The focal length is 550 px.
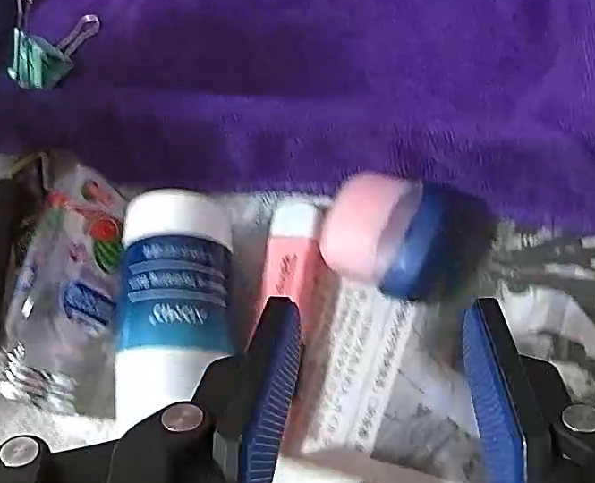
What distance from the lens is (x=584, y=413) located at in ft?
0.25

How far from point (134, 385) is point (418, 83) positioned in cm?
13.9

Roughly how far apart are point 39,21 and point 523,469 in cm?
32.8

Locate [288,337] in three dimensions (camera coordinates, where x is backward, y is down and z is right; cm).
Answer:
(-11.2, 2.0, -0.2)

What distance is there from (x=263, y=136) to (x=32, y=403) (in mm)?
114

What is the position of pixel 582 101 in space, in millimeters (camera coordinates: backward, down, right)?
(-130, -37, 76)

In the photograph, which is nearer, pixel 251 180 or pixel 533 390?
pixel 533 390

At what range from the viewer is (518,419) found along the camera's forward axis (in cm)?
7.7

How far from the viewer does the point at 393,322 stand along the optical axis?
16.4cm

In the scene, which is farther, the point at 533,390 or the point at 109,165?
the point at 109,165

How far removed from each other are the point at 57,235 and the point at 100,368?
5.0cm

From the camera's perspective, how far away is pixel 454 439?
144 mm

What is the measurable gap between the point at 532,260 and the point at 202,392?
11.1cm

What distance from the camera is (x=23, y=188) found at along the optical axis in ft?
0.72

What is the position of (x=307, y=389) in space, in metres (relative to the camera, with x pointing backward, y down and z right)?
(-0.163, 0.045, 0.002)

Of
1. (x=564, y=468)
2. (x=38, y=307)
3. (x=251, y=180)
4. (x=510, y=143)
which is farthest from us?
(x=251, y=180)

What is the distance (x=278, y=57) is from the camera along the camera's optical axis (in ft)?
0.70

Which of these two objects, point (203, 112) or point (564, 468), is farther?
point (203, 112)

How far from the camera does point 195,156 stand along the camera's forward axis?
0.19m

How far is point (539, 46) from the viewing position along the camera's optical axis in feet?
0.59

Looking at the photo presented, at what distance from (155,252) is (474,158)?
3.72 inches

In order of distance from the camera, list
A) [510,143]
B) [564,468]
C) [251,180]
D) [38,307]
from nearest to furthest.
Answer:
[564,468], [510,143], [38,307], [251,180]

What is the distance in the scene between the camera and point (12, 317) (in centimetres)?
16.2
